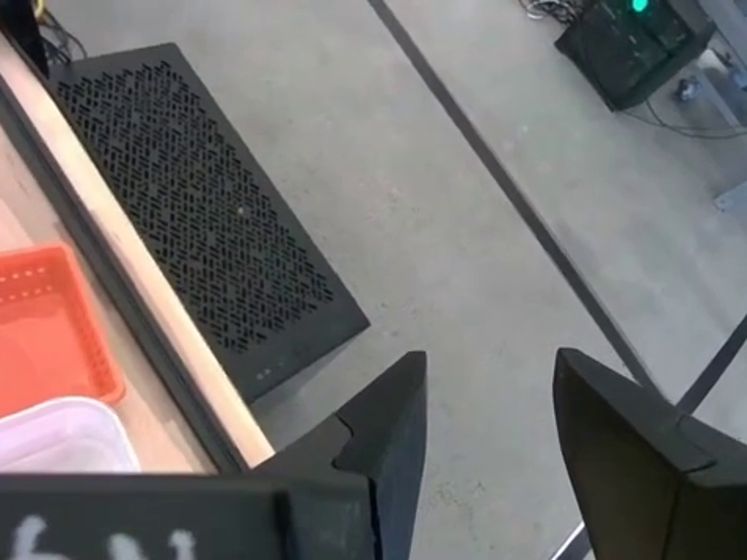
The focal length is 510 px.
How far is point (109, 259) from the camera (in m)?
0.429
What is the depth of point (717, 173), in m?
2.685
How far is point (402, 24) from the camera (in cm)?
202.8
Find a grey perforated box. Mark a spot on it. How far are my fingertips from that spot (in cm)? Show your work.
Where the fingertips would meet: at (492, 371), depth ≈ 10.9 cm
Grey perforated box: at (201, 220), depth ≈ 77.0 cm
Ahead = object depth - fingertip depth = 77.0 - 10.9 = 66.1 cm
Right of the fingertips ≈ -37.9 cm
Down from the fingertips ≈ -11.8 cm
Distance = √(ahead² + right² + down²) = √(66.1² + (-37.9)² + (-11.8)²) = 77.1 cm
